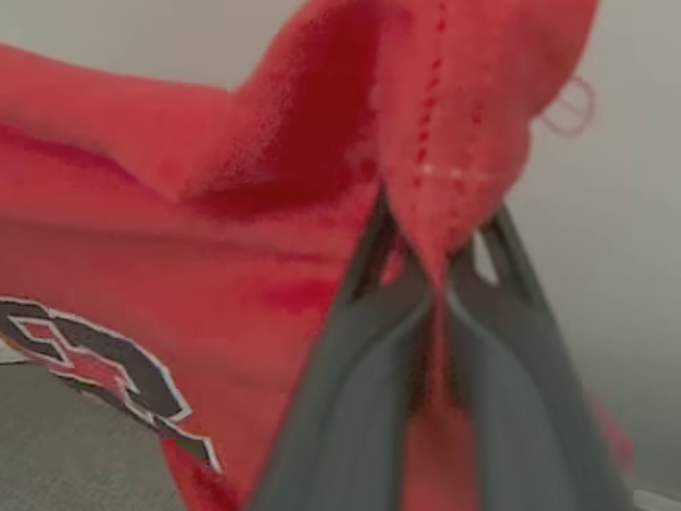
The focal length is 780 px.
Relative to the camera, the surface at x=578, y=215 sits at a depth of 36 cm.
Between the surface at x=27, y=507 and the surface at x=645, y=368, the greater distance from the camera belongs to the surface at x=645, y=368.
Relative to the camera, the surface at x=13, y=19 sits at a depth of 43 cm.
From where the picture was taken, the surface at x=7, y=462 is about 33 cm away.
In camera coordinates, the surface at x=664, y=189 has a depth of 32 cm.
